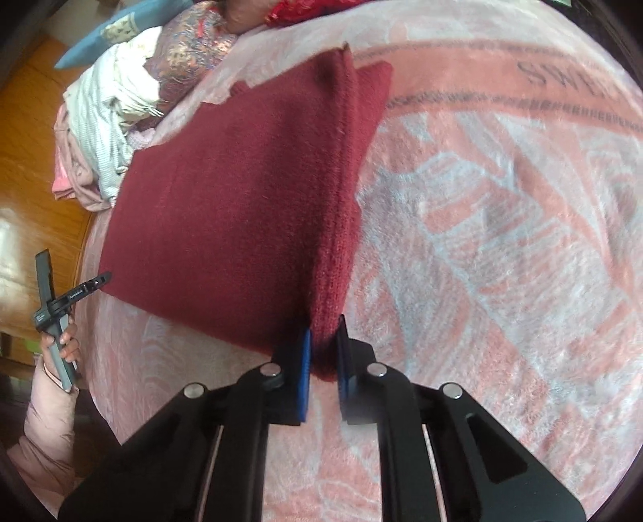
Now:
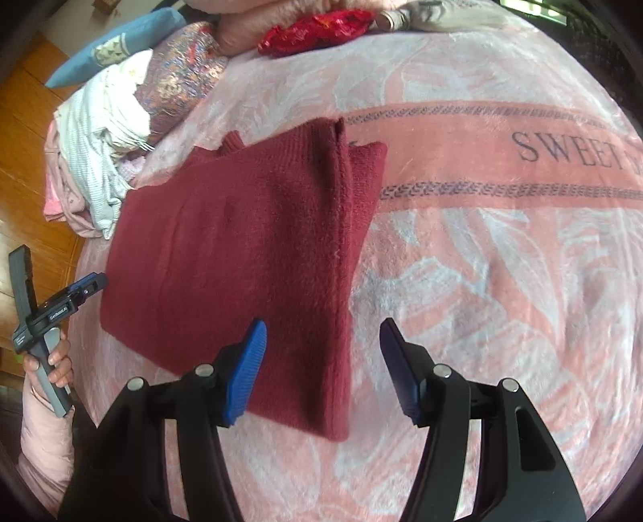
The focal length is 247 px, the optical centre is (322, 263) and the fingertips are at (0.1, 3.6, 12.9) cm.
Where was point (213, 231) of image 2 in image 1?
[214, 155]
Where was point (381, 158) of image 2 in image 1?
[387, 73]
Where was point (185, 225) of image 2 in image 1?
[187, 161]
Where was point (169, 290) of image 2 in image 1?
[165, 225]
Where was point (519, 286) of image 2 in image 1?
[551, 184]
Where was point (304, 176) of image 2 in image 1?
[308, 91]
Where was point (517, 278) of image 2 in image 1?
[547, 175]
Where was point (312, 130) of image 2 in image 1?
[317, 58]
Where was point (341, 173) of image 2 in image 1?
[346, 79]
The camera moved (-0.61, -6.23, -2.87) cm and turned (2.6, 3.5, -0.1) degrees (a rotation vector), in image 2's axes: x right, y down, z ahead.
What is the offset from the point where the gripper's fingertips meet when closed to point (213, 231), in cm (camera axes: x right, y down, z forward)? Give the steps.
Same point in image 1: (214, 155)
Lens distortion: too large to triangulate
Estimated depth ~ 23.8 cm
Right of the camera ~ -11.3 cm
Down from the camera ~ -3.4 cm
From the fingertips = (right, down, depth) - fingertips = (-11.3, -3.4, 23.8) - (0.1, 3.6, 12.9) = (-11.4, -7.0, 10.9) cm
Is that point where the fingertips would close? no
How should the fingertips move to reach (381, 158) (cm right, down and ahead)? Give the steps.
Same point in image 1: (387, 73)
Lens distortion: too large to triangulate
Estimated depth ~ 19.6 cm
Right of the camera ~ 5.1 cm
Down from the camera ~ -9.2 cm
From the fingertips = (right, down, depth) - fingertips = (5.1, -9.2, 19.6) - (0.1, 3.6, 12.9) = (5.0, -12.8, 6.7) cm
Is that point where the fingertips would close? no
